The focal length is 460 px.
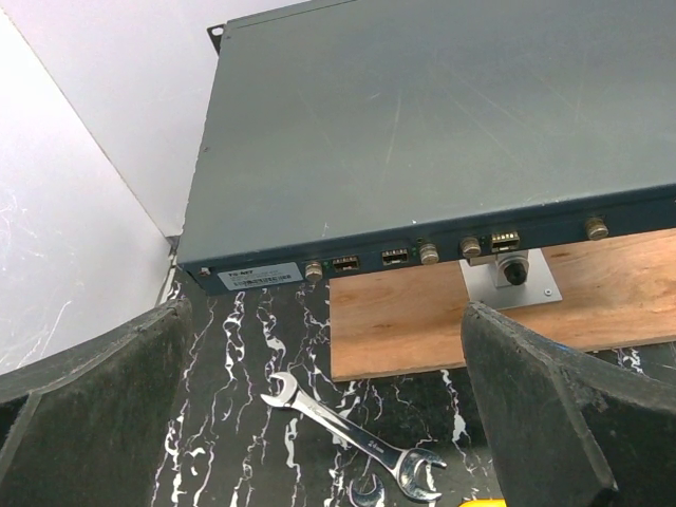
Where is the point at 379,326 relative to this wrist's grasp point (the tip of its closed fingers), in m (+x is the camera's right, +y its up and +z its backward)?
(0.054, -0.069, -0.398)

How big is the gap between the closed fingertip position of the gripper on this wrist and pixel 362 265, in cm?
12.8

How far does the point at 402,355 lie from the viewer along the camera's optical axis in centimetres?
51.6

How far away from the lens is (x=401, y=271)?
59.3 centimetres

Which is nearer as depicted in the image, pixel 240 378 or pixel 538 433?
pixel 538 433

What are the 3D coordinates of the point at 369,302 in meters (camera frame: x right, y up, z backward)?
(0.039, -0.062, -0.574)

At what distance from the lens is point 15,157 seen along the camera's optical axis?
49.9 centimetres

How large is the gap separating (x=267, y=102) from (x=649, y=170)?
0.248 m

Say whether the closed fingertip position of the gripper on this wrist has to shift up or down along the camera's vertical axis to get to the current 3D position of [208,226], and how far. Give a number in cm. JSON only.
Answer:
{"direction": "up", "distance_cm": 3.6}

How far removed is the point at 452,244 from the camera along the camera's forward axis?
0.856 ft

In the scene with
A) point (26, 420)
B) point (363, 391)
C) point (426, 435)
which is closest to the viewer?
point (26, 420)

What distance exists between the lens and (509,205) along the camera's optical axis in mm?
242

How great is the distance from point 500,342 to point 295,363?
45.7 centimetres

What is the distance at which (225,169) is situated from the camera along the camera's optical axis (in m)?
0.307

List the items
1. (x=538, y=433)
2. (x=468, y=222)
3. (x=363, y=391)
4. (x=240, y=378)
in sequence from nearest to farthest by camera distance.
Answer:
(x=538, y=433)
(x=468, y=222)
(x=363, y=391)
(x=240, y=378)

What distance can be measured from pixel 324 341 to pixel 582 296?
0.994ft

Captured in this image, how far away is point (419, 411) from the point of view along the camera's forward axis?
0.482 m

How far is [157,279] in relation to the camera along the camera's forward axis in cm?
74.4

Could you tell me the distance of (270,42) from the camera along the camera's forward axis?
1.298 feet

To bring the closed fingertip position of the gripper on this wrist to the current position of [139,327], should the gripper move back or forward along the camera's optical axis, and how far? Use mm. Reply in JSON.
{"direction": "back", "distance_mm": 36}

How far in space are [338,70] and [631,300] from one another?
0.404m

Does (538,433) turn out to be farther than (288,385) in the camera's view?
No

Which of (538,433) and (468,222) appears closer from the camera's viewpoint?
(538,433)

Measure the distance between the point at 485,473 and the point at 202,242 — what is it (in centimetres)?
34.6

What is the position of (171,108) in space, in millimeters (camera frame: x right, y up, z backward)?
(-222, 194, -607)

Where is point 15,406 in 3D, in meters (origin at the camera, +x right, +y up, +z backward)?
(-0.048, -0.023, -0.067)

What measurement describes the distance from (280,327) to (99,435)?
505mm
